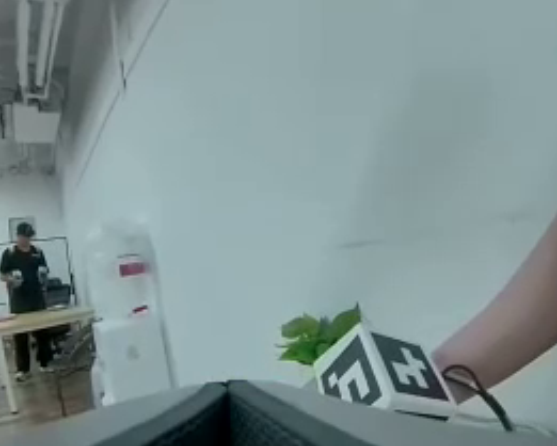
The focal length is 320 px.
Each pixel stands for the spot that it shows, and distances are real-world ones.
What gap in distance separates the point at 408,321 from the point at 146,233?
1268 millimetres

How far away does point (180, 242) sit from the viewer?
1208 mm

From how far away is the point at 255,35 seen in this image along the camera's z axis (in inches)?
31.23

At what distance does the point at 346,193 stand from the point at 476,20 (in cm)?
37.5

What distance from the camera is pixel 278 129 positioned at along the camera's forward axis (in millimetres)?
768

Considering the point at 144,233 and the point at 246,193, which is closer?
the point at 246,193

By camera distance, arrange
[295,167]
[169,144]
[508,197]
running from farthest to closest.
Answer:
[169,144] > [295,167] > [508,197]

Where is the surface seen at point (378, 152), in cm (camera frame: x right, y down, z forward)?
(18.4, -12.8, 58.4)

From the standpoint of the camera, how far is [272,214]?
2.658ft

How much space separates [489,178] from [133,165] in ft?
5.15

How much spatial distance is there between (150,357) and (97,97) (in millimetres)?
1947

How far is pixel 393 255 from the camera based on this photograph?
577mm

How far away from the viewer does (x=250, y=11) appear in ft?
2.61

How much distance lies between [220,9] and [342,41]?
51.6 cm

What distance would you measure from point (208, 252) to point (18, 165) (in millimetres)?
4967

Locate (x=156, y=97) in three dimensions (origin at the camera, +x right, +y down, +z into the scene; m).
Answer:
(-0.518, -0.560, 1.290)

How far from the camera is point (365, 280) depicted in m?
0.62

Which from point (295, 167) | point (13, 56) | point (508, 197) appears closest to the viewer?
point (508, 197)

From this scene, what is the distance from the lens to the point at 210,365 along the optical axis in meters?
1.11

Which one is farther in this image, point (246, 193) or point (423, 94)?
point (246, 193)

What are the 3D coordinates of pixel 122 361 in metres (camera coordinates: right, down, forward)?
(-0.678, 0.627, 1.255)

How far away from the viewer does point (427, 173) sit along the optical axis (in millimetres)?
521

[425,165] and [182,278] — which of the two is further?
[182,278]
